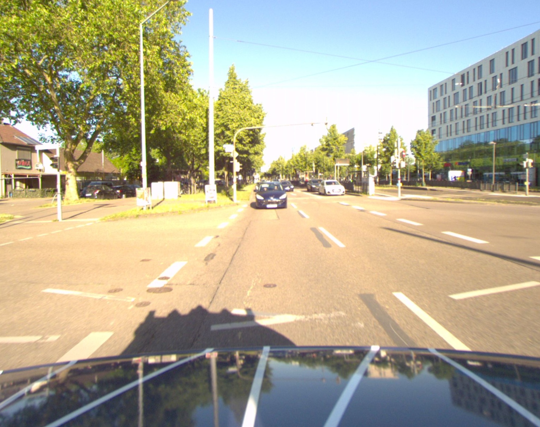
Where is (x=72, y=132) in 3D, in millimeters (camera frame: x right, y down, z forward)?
(-15666, -6434, 24902)

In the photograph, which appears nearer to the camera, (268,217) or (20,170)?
(268,217)

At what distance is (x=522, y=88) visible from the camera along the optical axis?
5420 cm

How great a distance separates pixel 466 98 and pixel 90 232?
80650 mm

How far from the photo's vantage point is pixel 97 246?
8.96m

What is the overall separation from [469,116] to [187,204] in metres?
71.0

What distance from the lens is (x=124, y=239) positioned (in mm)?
9956

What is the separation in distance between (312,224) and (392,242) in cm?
374

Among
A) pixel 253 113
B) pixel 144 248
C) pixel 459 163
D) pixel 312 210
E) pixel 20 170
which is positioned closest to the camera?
pixel 144 248

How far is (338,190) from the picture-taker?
28209mm

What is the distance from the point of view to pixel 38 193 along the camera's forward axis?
37.0 meters

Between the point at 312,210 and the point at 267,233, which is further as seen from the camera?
the point at 312,210

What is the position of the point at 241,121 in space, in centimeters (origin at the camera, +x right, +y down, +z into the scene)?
(-240, -795, 2701)

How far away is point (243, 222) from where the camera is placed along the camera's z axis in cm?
1330

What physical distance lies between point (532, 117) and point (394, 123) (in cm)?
2455

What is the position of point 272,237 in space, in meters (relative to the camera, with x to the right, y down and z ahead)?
(0.08, 0.65, 9.21)

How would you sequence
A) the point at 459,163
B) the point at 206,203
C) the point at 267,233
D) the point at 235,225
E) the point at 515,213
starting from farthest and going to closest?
the point at 459,163, the point at 206,203, the point at 515,213, the point at 235,225, the point at 267,233

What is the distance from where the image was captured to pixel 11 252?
8419 millimetres

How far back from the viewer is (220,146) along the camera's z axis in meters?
29.7

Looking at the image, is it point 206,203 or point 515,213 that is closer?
point 515,213

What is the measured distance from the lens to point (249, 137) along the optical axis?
29.1 m

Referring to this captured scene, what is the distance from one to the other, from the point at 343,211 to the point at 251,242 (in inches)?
315

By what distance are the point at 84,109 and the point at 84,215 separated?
10511 mm
